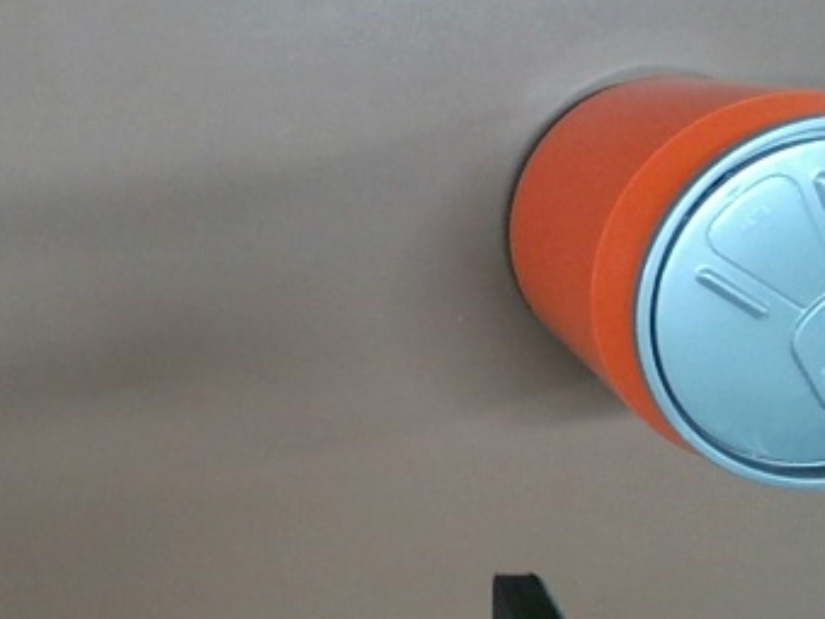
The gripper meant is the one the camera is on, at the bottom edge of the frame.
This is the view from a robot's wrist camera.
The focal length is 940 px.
**how far from the can at pixel [789, 270] are the gripper tips right now
(Unit: metres) Just the number.**
0.324

